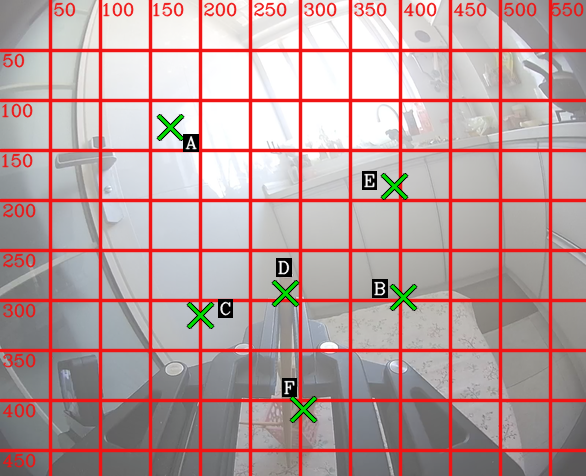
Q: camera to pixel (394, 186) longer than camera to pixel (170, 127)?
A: Yes.
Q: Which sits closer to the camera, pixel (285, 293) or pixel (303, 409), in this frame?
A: Pixel (285, 293).
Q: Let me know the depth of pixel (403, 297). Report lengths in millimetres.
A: Approx. 1071 millimeters.
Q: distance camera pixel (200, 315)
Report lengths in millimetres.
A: Approx. 609 millimeters.
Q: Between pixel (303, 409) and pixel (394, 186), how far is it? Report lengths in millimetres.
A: Approx. 958 millimeters.
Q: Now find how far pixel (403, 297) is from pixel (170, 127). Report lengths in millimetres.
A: Approx. 1312 millimeters.
